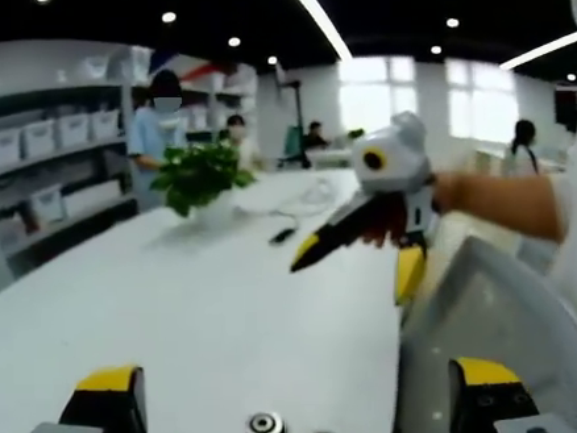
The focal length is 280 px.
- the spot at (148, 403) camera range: 28 cm
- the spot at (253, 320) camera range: 46 cm
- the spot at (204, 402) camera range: 29 cm
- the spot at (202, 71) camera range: 362 cm
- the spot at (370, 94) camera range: 473 cm
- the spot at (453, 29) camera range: 318 cm
